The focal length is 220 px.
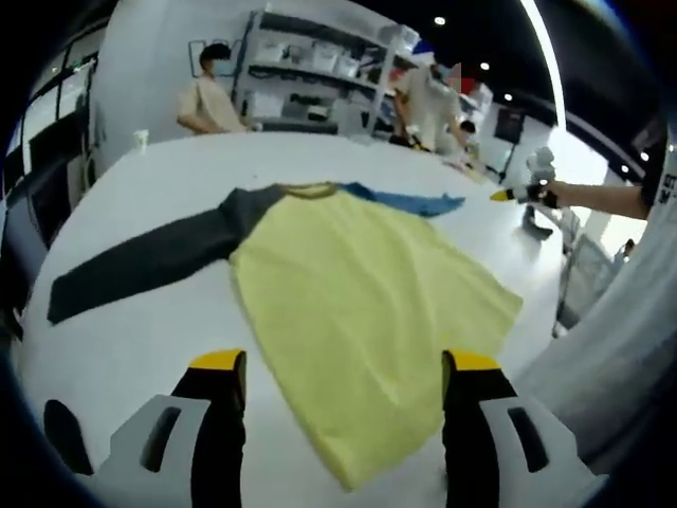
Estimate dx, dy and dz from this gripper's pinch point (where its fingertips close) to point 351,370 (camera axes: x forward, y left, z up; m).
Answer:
(0.071, -0.010, -0.060)

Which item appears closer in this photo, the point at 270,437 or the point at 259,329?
the point at 270,437

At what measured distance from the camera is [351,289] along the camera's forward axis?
0.284m

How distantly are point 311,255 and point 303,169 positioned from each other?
428 millimetres

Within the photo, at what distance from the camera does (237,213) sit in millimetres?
340

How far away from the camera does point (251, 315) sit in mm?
215

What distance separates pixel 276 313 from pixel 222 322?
0.195 ft

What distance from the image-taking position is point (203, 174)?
0.467 meters

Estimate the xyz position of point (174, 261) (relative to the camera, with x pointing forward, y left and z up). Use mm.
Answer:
(231, 221, -8)

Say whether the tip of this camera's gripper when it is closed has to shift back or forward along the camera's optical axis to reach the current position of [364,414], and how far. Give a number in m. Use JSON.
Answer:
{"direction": "forward", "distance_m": 0.037}

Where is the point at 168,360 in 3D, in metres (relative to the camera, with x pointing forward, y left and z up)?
(0.143, 0.162, -0.097)

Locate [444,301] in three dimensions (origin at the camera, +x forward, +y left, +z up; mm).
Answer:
(314, -153, -70)

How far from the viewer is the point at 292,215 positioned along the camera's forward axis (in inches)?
15.09

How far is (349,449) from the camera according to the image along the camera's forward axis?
13.2cm

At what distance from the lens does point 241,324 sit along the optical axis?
0.671 ft

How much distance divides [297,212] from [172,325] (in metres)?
0.285

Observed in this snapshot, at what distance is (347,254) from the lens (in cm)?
33.6

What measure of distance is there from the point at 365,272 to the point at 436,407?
20.1 centimetres

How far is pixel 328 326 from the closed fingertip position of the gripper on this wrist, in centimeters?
11.1

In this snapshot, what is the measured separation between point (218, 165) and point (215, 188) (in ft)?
0.579

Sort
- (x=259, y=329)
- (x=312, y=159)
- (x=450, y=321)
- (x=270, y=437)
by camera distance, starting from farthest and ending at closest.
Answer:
(x=312, y=159) > (x=450, y=321) > (x=259, y=329) > (x=270, y=437)

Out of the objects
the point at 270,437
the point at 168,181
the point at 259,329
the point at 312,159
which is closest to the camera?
the point at 270,437

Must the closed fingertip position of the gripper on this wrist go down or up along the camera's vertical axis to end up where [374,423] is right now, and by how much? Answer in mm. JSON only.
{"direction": "down", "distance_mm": 96}

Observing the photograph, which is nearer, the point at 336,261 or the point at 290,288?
the point at 290,288

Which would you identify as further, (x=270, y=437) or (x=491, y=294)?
(x=491, y=294)

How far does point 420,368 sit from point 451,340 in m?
0.072

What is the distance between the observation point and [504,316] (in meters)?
0.318
